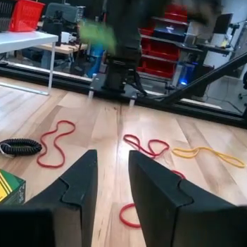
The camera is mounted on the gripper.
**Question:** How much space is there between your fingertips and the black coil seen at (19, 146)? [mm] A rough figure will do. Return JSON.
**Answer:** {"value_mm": 231}

